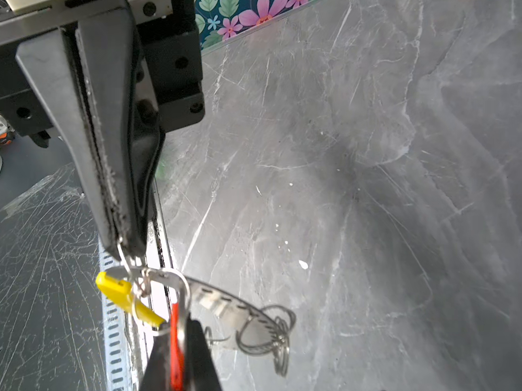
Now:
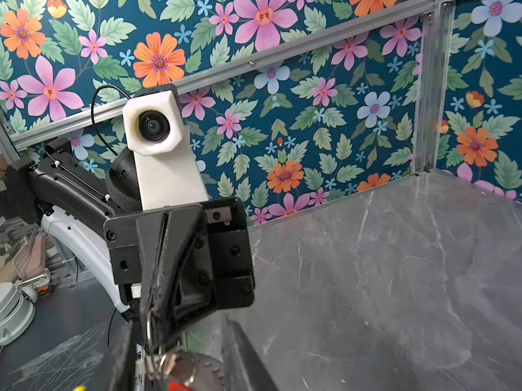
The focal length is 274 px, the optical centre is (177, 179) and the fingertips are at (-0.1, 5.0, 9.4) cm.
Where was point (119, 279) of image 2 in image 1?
[26, 129]
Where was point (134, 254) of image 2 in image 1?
[31, 100]
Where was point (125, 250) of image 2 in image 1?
[16, 98]
